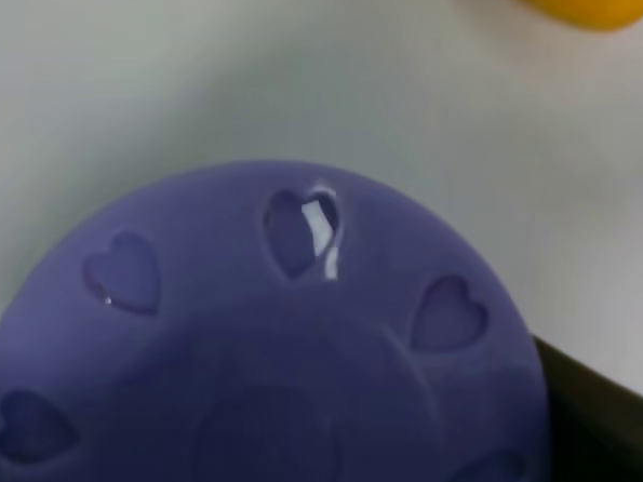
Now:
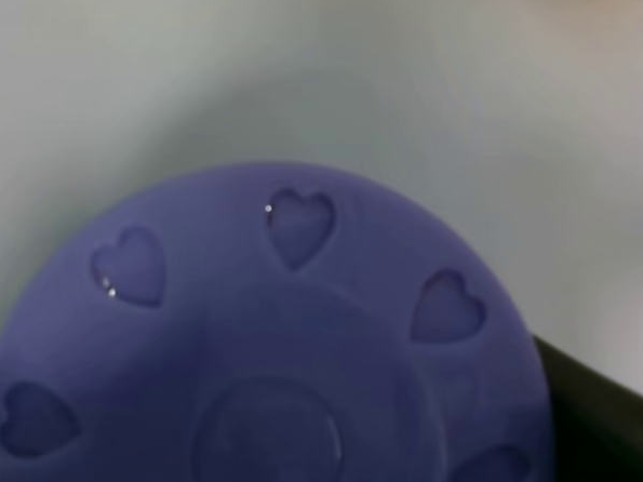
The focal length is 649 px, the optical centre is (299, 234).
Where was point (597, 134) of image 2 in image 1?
[544, 153]
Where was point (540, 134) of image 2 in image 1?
[496, 155]
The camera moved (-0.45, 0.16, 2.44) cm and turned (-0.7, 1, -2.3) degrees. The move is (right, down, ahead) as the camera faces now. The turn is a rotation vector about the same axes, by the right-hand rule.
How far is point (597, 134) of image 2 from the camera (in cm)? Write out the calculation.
In image 1: (544, 153)
Lens distortion: small
With the camera's turn undone = (544, 153) rotated by (0.7, -1, 2.3) degrees = (535, 155)
Disparity in x = 535 - 597 = -62 px
Pixels from centre = 535 - 299 = 236 px
Depth = (focal length * move right - pixels from centre * move ahead) / disparity = (649 * (-0.45) - 236 * 2.44) / (-62) = (-292.05 - 575.84) / (-62) = -867.89 / (-62) = 14.0 cm
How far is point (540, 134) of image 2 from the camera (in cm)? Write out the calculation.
In image 1: (496, 155)
Lens distortion: small
With the camera's turn undone = (496, 155) rotated by (0.7, -1, 2.3) degrees = (487, 155)
Disparity in x = 487 - 540 = -53 px
Pixels from centre = 487 - 299 = 188 px
Depth = (focal length * move right - pixels from centre * move ahead) / disparity = (649 * (-0.45) - 188 * 2.44) / (-53) = (-292.05 - 458.72) / (-53) = -750.77 / (-53) = 14.2 cm
